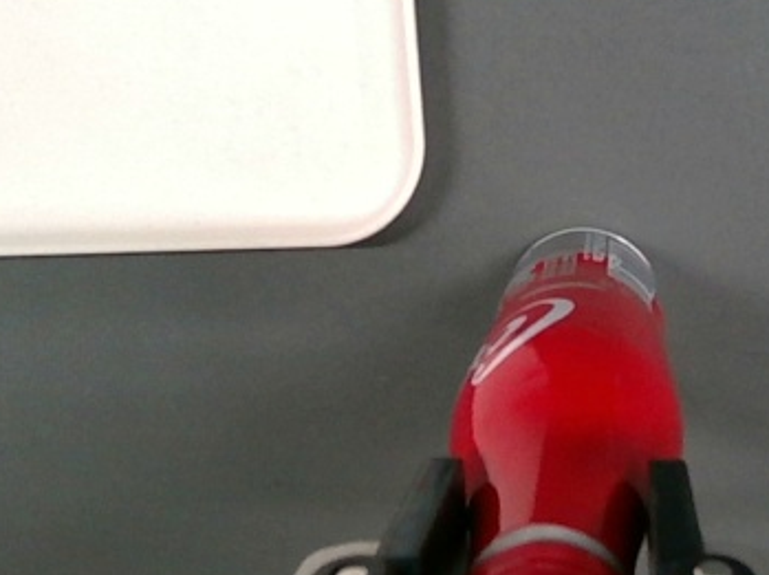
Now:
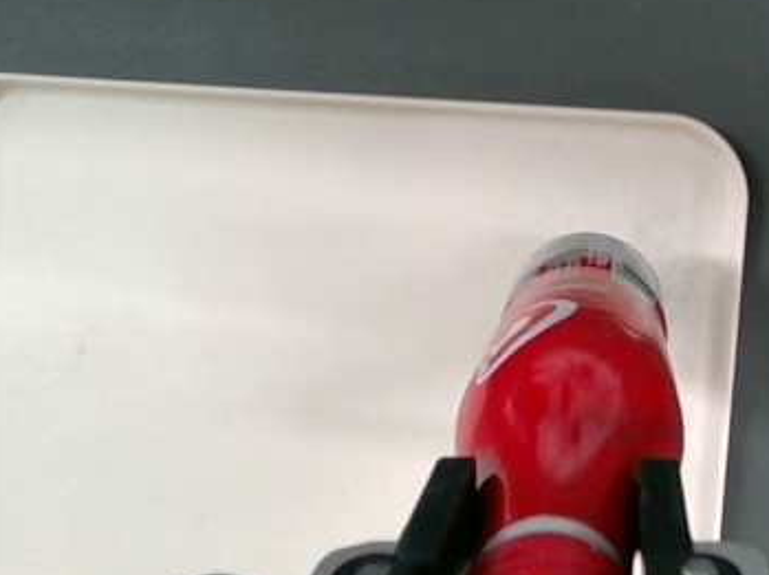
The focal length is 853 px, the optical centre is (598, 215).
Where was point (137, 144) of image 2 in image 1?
out of view
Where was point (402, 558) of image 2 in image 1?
on the gripper
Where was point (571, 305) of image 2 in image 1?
moved
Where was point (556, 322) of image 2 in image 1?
moved
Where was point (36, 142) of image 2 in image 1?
out of view
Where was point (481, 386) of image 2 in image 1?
moved
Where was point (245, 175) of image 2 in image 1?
out of view
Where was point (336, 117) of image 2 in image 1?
out of view
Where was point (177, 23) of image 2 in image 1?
out of view
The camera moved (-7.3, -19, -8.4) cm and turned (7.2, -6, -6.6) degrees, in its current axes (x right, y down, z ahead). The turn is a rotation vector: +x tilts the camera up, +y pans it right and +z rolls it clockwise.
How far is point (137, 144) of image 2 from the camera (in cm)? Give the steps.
In image 1: out of view, so can't triangulate
Depth ≈ 39.4 cm
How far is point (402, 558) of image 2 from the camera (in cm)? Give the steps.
In image 1: it moves with the camera, so can't triangulate
Depth ≈ 11.5 cm
